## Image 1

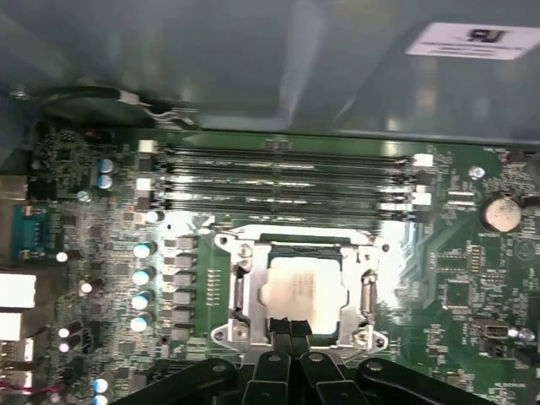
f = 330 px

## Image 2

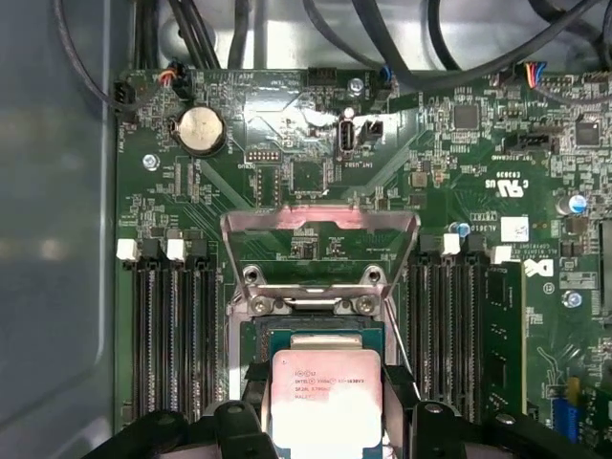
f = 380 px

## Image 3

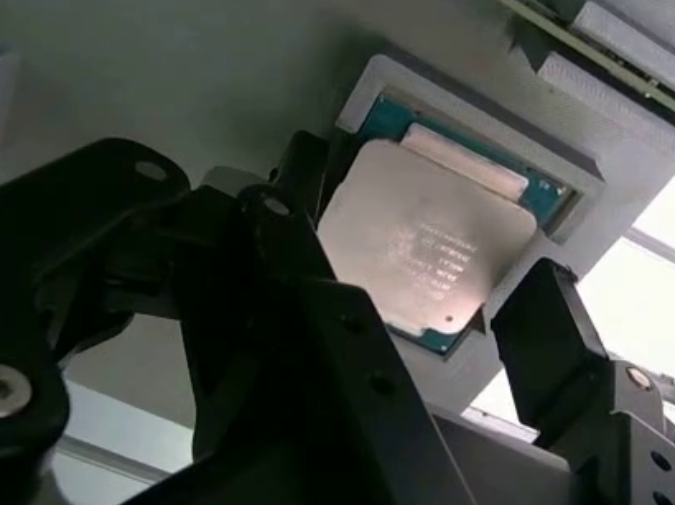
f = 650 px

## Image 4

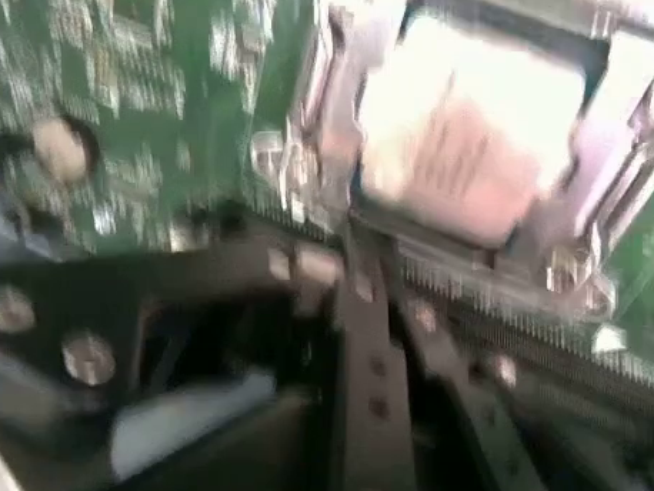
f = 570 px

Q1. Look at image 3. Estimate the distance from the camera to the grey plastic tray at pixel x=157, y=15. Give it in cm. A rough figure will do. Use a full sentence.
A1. The scene depth at the grey plastic tray at pixel x=157, y=15 is 14 centimeters.

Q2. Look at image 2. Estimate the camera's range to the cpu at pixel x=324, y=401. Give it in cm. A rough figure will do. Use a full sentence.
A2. The cpu at pixel x=324, y=401 appears at a camera distance of 14 centimeters.

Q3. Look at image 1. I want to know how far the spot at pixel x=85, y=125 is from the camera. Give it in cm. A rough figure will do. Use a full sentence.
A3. The image puts the spot at pixel x=85, y=125 at a depth of 19 centimeters.

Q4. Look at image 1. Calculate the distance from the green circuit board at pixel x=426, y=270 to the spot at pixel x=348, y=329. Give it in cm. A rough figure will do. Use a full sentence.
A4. In the real scene, the green circuit board at pixel x=426, y=270 and the spot at pixel x=348, y=329 are separated by 6 centimeters, point to point.

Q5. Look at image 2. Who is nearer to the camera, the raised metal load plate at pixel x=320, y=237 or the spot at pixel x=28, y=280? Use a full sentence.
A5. Between the raised metal load plate at pixel x=320, y=237 and the spot at pixel x=28, y=280, the one closer to the camera is the spot at pixel x=28, y=280.

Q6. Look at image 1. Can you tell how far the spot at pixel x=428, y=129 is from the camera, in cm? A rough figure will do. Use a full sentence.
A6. The spot at pixel x=428, y=129 lies at roughly 18 centimeters from the camera.

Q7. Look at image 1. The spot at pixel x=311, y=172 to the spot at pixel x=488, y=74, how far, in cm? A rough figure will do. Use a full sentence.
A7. The direct distance between the spot at pixel x=311, y=172 and the spot at pixel x=488, y=74 works out to 10 centimeters.

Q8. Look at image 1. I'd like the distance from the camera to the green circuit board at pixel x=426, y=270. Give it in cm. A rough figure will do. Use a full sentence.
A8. The image puts the green circuit board at pixel x=426, y=270 at a depth of 20 centimeters.

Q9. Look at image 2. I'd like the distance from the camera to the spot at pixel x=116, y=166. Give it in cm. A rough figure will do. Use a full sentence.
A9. As far as I can tell, the spot at pixel x=116, y=166 is 18 centimeters from the camera.

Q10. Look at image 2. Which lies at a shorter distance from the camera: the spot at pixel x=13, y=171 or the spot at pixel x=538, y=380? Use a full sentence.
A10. Between the spot at pixel x=13, y=171 and the spot at pixel x=538, y=380, the one more in the foreground is the spot at pixel x=13, y=171.

